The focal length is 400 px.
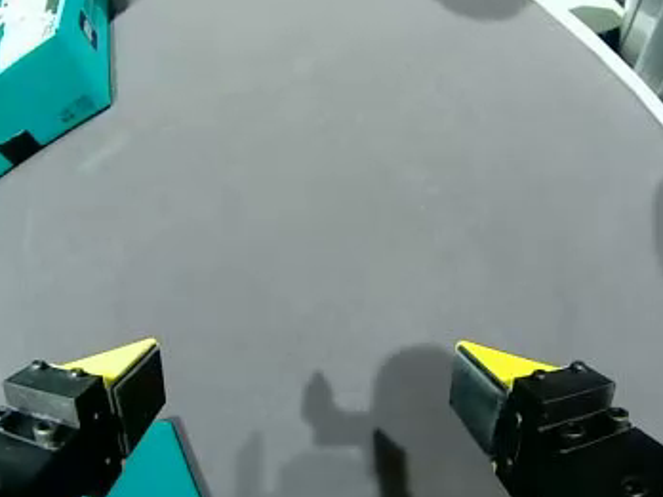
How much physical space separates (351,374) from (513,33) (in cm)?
44.6

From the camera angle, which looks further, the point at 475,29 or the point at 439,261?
the point at 475,29

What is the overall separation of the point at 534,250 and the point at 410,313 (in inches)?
4.92

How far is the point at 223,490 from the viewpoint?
28.2 cm

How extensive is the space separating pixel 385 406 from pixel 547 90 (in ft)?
1.23

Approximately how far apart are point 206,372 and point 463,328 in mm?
215

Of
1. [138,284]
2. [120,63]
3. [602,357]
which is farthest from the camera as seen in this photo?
[120,63]

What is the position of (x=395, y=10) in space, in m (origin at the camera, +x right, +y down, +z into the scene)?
(0.086, -0.311, 0.460)

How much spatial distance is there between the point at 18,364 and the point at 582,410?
19.39 inches

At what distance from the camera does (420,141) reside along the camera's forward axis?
379 mm

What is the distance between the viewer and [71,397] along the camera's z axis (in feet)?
0.21

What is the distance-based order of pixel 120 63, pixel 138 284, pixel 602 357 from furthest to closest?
pixel 120 63, pixel 138 284, pixel 602 357

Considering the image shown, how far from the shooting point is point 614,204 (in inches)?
12.93

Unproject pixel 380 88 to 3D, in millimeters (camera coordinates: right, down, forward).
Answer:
(53, -172, 410)

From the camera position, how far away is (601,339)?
28.8 cm

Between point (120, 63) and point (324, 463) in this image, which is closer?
point (324, 463)

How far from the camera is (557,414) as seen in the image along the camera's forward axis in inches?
2.86

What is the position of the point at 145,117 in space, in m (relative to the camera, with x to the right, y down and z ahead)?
(-0.229, -0.157, 0.438)

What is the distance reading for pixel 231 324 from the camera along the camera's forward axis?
0.34 metres

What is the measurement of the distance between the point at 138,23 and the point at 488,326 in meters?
0.65

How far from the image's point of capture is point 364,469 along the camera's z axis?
28.0 centimetres

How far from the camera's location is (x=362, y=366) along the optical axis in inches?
12.23

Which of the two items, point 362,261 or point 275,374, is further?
point 362,261
